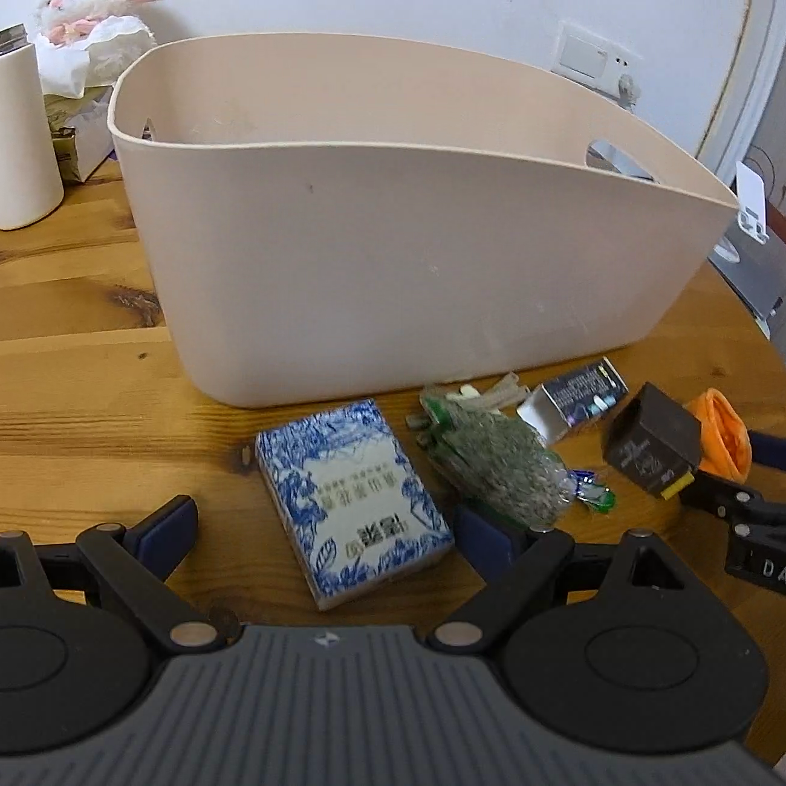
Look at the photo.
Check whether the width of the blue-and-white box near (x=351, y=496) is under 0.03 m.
No.
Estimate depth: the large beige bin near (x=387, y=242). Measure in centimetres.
11.9 cm.
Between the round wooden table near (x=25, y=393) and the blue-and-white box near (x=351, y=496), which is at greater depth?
The round wooden table.
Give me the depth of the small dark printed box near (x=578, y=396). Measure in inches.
7.1 in.
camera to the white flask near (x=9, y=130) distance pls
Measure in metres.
0.211 m.
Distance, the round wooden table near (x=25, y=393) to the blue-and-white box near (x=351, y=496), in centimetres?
16.3 cm.
